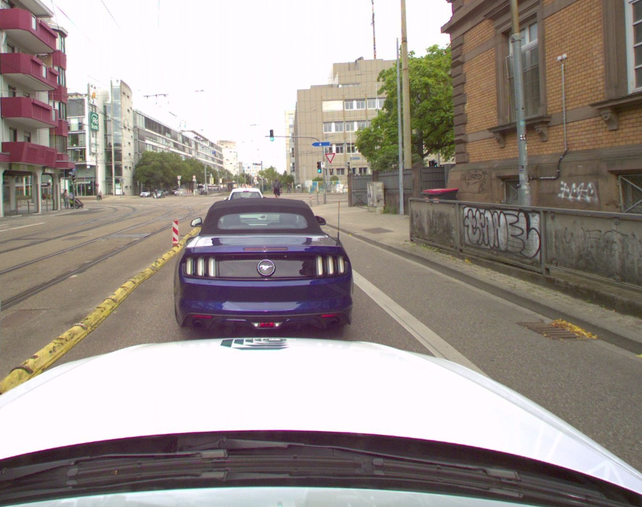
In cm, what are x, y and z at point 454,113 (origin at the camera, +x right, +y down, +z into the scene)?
(396, -430, 1279)

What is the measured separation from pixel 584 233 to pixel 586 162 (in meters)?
3.98

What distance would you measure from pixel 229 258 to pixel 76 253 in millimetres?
7019

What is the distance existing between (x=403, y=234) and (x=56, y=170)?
2946cm

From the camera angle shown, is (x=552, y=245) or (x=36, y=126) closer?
(x=552, y=245)

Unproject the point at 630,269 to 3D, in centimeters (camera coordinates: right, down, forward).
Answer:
(314, 9, 497)

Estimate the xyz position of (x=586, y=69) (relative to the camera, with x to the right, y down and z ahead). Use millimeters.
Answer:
(5070, -3615, 8452)

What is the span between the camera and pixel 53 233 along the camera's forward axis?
1323 cm

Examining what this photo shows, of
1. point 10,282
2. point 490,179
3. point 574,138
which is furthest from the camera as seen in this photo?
point 490,179

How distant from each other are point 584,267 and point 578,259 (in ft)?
0.36

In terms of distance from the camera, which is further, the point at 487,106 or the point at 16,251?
the point at 487,106

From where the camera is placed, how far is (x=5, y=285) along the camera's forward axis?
581cm

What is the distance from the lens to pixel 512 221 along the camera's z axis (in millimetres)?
6702

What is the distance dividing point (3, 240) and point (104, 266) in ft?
24.8

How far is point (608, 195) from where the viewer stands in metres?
8.20

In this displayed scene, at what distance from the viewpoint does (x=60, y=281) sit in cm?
617

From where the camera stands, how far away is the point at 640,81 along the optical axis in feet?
26.4

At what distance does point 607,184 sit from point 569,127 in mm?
1616

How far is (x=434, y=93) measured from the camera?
80.6 feet

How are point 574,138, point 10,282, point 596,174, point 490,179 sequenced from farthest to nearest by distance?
point 490,179
point 574,138
point 596,174
point 10,282

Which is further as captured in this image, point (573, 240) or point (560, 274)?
point (560, 274)

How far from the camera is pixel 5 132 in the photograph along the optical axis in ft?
70.4

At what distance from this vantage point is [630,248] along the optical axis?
4922 millimetres
